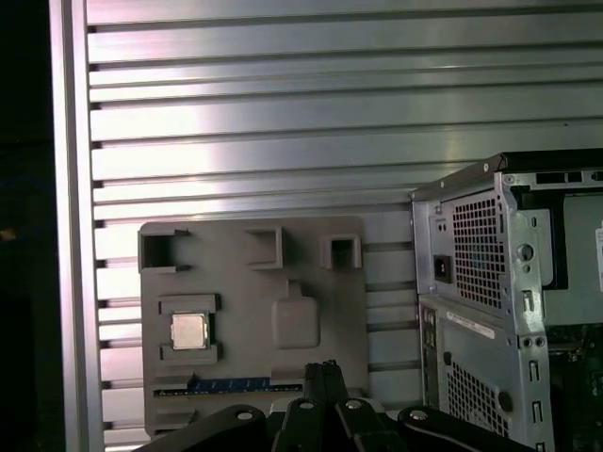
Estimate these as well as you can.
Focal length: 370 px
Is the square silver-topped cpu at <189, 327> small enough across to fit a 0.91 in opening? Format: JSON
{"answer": false}
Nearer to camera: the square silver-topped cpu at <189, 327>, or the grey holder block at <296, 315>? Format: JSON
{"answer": "grey holder block"}
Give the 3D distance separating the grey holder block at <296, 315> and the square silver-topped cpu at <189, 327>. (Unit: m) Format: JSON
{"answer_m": 0.164}
